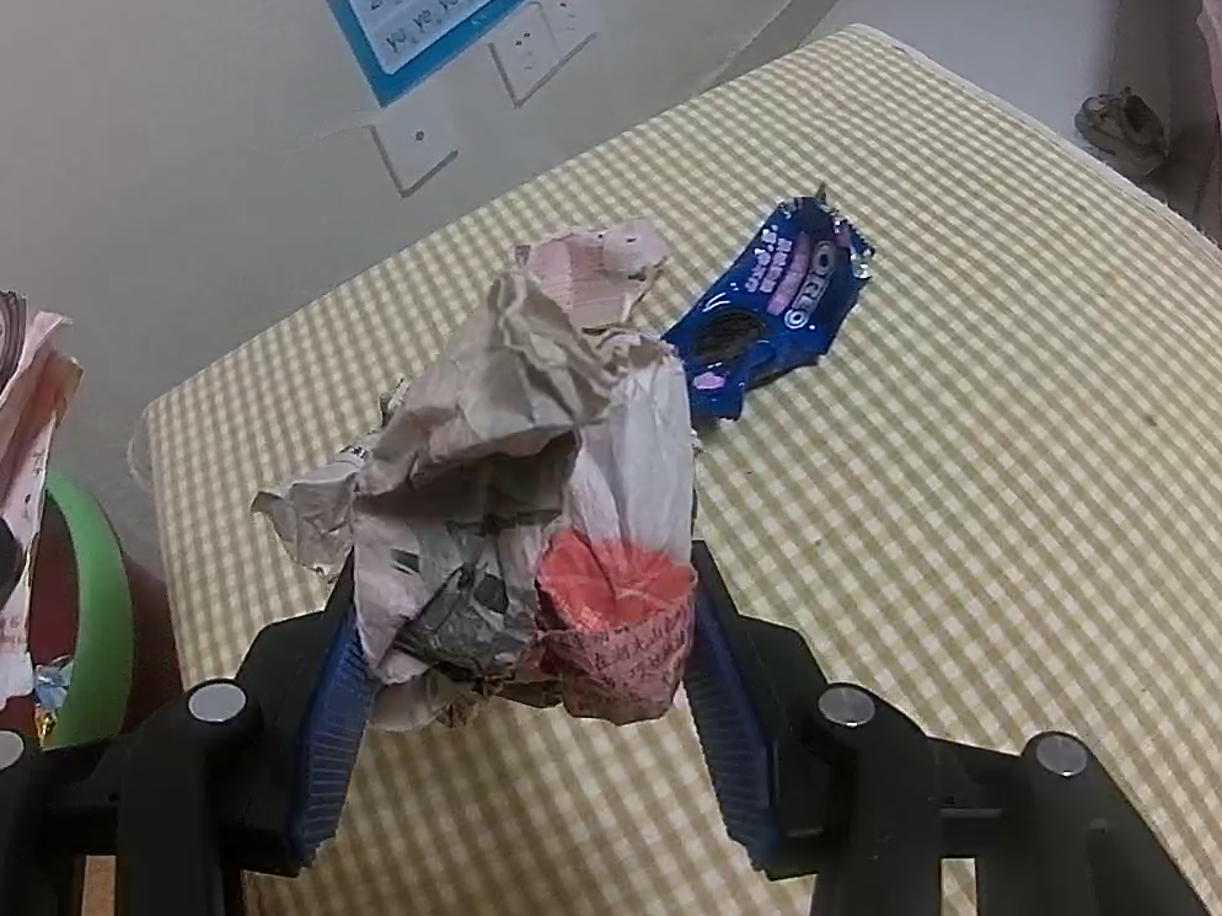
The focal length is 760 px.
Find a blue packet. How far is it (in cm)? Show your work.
Location: (771, 316)
Endpoints: (723, 274), (818, 357)
Size in the image = √((818 − 723)² + (357 − 274)²) = 126 px
Real size ≈ 5.4 cm
Depth = focal length × real size ÷ size in the image = 760 × 5.4 ÷ 126 = 32.6 cm
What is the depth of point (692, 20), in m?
1.017
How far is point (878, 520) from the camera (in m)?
0.256
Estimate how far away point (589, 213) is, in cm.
40.8
